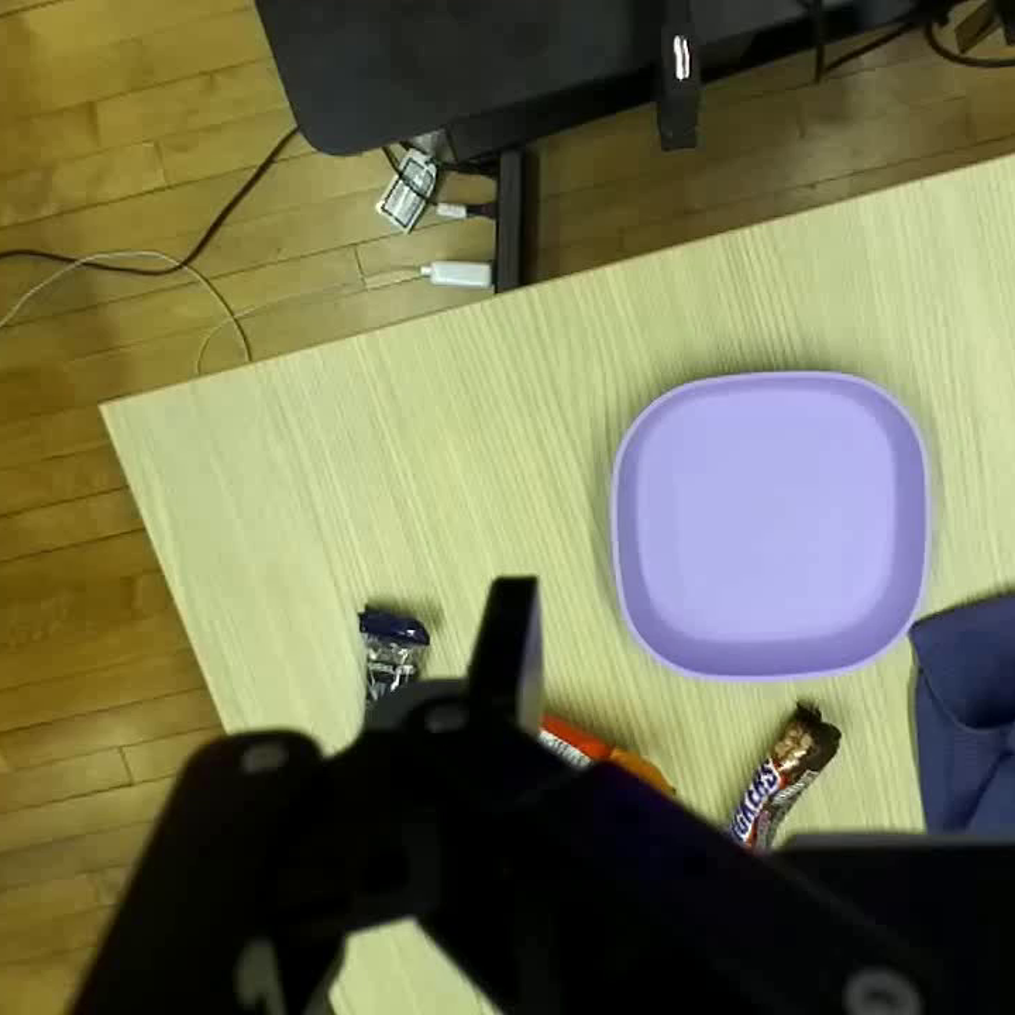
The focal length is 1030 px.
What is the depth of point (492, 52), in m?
0.543
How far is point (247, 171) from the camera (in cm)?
126.1
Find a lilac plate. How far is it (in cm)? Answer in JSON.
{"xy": [769, 502], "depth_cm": 62.3}
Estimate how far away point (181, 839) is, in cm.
9.7
